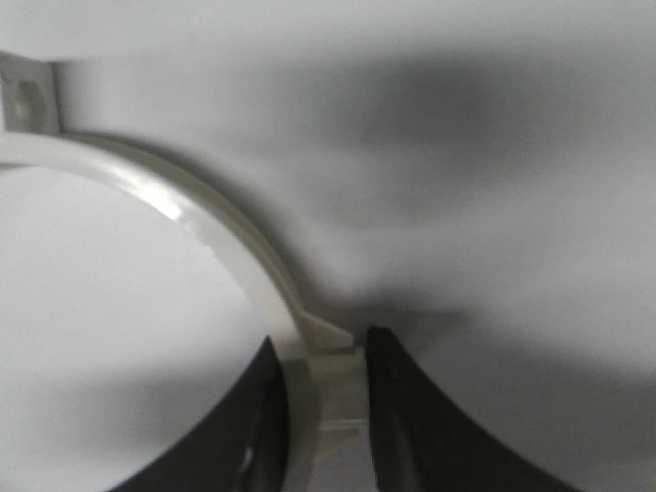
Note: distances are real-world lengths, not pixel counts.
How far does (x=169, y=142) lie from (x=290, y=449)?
69 mm

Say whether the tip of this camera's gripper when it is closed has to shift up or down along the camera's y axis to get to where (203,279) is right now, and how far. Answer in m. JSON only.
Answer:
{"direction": "up", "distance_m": 0.022}

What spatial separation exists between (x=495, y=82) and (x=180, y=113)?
0.222ft

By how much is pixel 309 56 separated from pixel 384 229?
41mm

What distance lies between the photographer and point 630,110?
0.359 feet

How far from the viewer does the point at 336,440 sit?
0.11 meters

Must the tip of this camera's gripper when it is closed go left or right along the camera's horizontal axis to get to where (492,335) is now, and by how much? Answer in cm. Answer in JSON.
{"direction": "right", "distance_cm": 3.6}

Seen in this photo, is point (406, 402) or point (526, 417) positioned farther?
point (526, 417)

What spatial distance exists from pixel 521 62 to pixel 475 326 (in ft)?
0.19

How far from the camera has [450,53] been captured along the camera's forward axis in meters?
0.11

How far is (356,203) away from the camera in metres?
0.11

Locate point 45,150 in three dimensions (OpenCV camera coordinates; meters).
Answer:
(-0.050, -0.015, 0.091)

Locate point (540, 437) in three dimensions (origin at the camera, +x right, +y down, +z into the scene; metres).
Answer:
(0.052, 0.049, 0.122)

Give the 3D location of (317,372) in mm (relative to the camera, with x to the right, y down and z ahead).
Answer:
(-2, 28, 103)

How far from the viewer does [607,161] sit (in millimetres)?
111

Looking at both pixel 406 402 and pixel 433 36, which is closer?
pixel 406 402

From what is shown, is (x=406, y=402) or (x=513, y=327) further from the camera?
(x=513, y=327)

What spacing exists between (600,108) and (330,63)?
0.06 metres

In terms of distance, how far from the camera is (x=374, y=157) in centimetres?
11.1

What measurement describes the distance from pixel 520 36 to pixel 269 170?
0.06 metres

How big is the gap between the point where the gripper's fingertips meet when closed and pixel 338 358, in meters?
0.01

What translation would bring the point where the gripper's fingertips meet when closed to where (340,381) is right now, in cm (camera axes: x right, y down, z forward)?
(0.0, -0.1, -1.1)

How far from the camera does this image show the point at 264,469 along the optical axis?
75mm

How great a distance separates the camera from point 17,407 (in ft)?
0.40

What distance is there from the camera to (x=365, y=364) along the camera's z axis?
0.352ft
